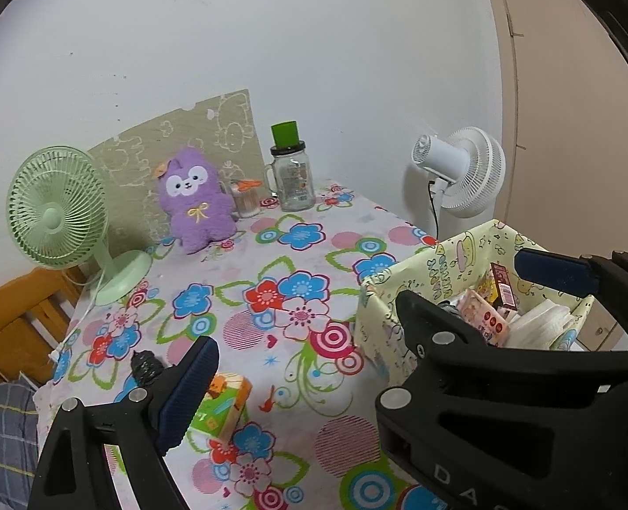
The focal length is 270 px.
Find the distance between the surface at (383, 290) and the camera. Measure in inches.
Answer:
8.7 in
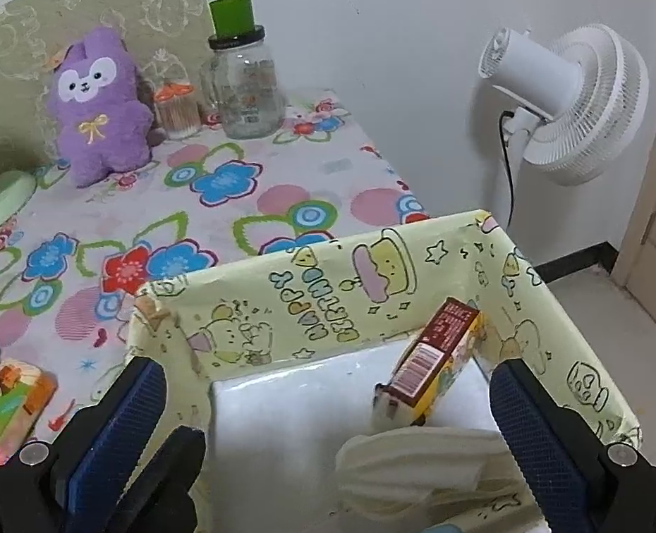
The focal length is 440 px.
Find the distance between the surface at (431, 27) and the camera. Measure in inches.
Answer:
25.1 in
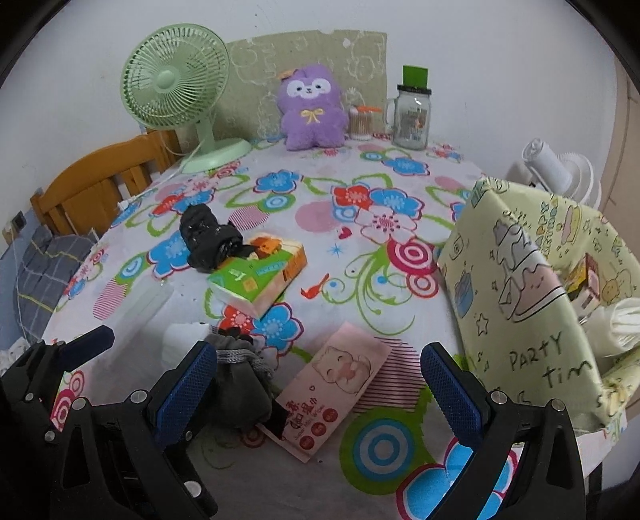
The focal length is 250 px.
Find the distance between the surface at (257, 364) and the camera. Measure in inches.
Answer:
5.3 in
